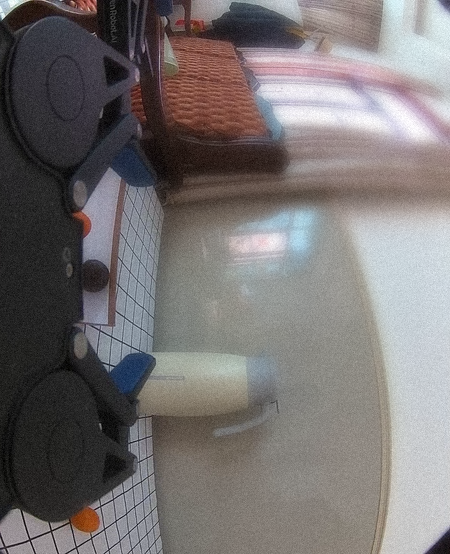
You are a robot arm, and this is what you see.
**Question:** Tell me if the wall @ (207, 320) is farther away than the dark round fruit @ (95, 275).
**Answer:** yep

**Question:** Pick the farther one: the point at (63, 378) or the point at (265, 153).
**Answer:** the point at (265, 153)

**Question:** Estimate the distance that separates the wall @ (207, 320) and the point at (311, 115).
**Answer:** 143cm

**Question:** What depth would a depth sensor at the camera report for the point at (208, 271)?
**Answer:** 70cm

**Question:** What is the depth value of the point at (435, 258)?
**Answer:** 66cm

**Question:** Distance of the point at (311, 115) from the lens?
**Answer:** 132cm

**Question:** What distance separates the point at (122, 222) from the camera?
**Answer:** 47cm

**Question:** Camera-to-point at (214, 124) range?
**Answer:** 70cm

